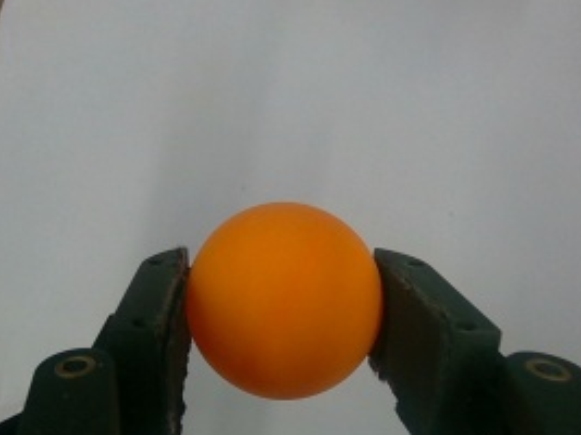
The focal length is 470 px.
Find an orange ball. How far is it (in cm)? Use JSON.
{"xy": [281, 303], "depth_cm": 7.5}
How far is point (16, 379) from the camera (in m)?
0.334
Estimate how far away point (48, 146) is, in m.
0.360
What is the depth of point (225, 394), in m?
0.291
